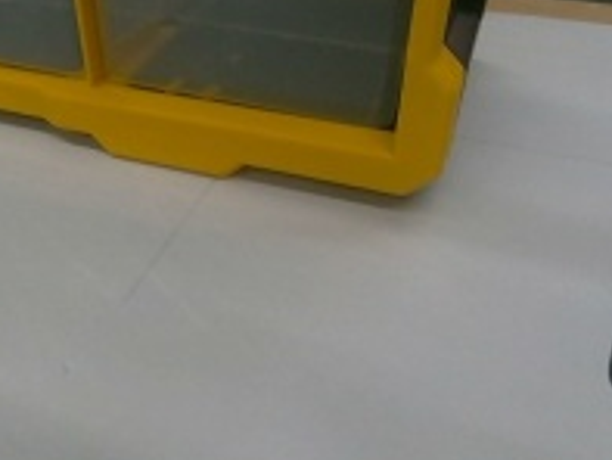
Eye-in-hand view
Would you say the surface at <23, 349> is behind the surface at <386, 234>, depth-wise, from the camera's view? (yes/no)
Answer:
no
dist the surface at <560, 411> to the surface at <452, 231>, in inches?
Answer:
around 3.0 inches
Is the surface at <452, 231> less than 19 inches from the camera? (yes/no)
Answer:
yes
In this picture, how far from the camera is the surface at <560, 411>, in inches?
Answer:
around 7.3 inches
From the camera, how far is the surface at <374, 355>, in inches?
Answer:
around 7.7 inches
